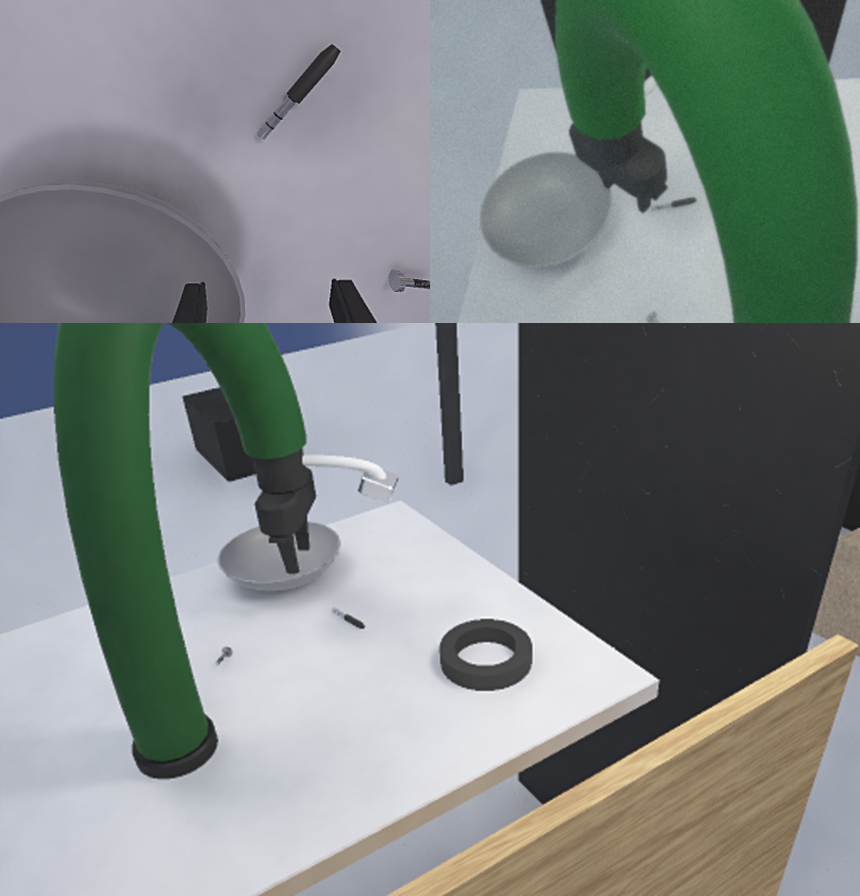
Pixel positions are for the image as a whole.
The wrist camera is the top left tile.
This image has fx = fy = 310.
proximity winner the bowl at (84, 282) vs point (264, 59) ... point (264, 59)
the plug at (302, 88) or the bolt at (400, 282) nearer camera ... the plug
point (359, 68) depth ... 7 inches
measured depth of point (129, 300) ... 10 inches
